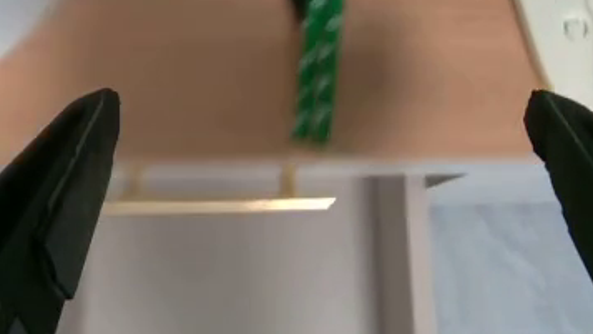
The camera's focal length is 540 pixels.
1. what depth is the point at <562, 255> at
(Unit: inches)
40 inches.
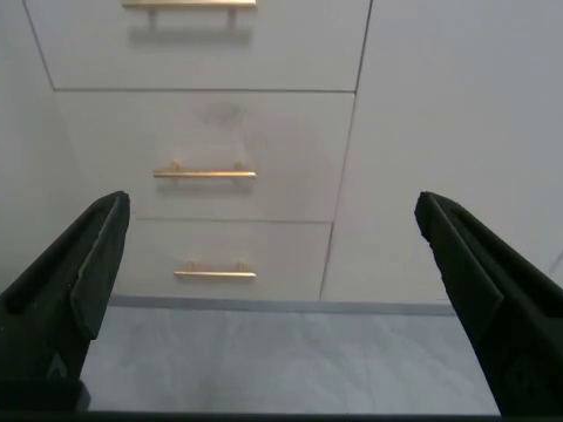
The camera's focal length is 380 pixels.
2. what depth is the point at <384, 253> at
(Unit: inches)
30 inches.
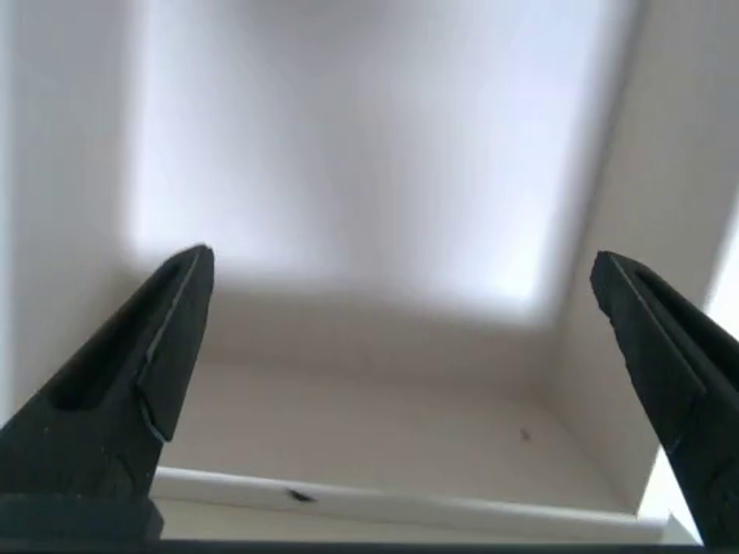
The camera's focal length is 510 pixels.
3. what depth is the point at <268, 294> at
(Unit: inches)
15 inches.
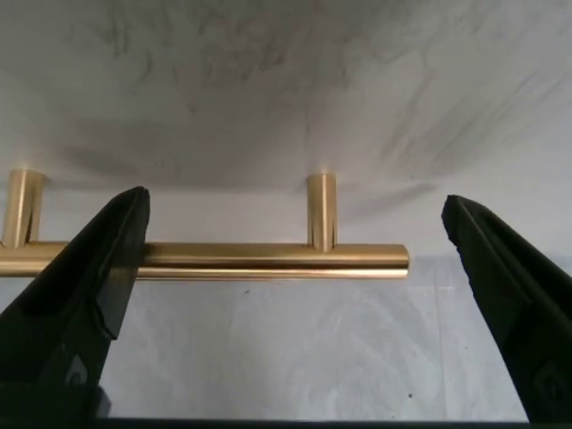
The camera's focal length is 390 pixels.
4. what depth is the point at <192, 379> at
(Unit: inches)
20 inches.
